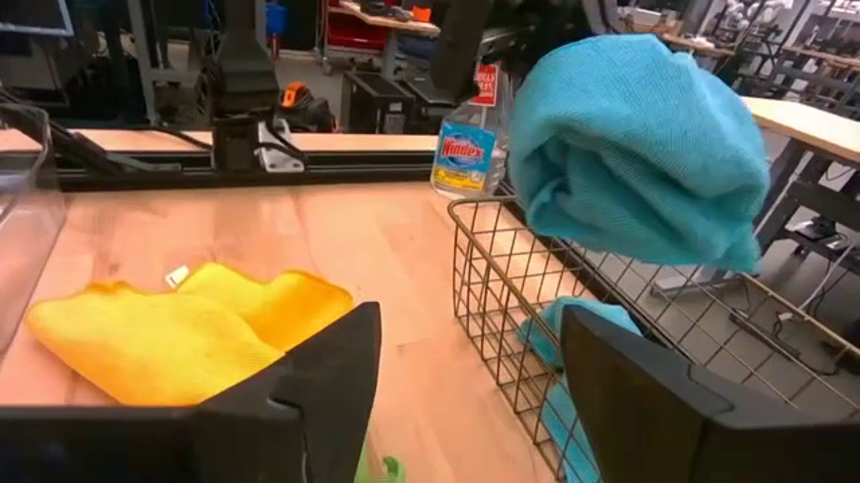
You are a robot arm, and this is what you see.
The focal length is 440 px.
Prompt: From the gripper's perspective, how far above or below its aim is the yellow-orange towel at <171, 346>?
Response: 121 millimetres down

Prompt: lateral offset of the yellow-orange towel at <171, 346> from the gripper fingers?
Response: 197 millimetres left

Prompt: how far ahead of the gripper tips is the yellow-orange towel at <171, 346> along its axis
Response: 166 millimetres

